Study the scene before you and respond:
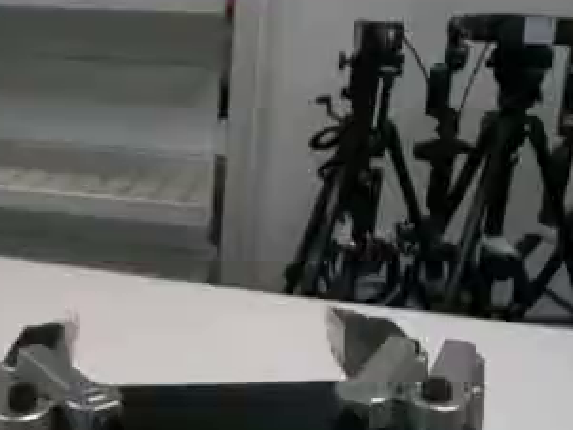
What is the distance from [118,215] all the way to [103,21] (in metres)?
0.542

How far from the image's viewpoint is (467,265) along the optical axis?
48.13 inches

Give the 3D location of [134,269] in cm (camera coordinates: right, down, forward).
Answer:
(-37.1, 13.1, 150.0)

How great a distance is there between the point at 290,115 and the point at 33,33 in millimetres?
637

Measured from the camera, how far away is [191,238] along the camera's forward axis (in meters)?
1.474

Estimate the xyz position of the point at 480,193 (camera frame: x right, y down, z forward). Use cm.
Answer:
(35.1, -4.1, 122.3)

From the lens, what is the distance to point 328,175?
4.095 feet

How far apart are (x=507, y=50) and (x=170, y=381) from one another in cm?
94.7

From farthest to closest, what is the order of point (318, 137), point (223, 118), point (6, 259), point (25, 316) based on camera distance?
point (318, 137), point (223, 118), point (6, 259), point (25, 316)

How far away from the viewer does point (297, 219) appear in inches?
62.70

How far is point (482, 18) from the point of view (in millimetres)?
1140

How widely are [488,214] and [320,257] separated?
0.334 metres

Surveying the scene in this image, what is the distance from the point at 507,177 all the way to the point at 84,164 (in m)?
0.848

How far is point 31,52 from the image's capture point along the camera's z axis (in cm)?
140.1

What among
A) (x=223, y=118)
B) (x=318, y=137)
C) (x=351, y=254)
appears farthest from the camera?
(x=318, y=137)

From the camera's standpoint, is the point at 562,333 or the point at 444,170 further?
the point at 444,170

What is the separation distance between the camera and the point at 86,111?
4.719 ft

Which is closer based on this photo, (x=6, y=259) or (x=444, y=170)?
(x=6, y=259)

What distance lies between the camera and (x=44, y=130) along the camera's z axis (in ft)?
4.761

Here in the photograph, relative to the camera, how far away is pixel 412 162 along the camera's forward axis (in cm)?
142.3

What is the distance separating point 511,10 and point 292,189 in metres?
0.645

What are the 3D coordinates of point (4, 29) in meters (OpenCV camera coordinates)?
(-0.660, -0.435, 1.387)
